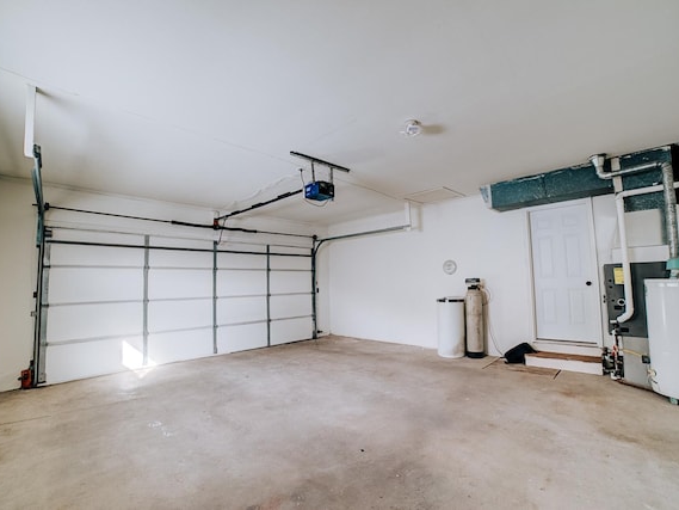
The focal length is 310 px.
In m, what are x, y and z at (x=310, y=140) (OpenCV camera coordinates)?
(-0.30, -1.21, 3.30)

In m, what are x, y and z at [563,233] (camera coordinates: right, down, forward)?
(3.45, -0.33, 4.68)

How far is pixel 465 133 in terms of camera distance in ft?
10.4

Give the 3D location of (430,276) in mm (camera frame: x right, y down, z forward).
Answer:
(1835, 438, 6199)

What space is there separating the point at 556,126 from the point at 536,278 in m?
2.69

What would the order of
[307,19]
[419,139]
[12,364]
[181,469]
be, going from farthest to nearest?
[12,364]
[419,139]
[181,469]
[307,19]

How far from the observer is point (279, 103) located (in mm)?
2638

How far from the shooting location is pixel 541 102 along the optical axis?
2622 mm

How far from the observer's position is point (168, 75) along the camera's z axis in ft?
7.49

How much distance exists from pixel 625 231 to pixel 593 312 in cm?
123

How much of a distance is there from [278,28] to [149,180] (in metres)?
3.65

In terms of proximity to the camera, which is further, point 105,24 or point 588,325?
point 588,325

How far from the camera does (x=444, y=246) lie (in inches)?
236

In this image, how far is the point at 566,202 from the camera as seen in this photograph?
461cm

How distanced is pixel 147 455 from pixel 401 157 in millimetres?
3795

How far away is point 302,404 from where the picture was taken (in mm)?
3376

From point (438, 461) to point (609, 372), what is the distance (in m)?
3.34

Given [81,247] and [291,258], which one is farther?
[291,258]

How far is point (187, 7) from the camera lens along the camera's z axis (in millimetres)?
1702

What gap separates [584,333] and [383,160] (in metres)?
3.84

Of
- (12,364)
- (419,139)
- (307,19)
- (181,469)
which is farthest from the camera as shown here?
(12,364)

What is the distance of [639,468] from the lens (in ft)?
6.54

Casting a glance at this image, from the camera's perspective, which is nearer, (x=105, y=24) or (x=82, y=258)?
(x=105, y=24)
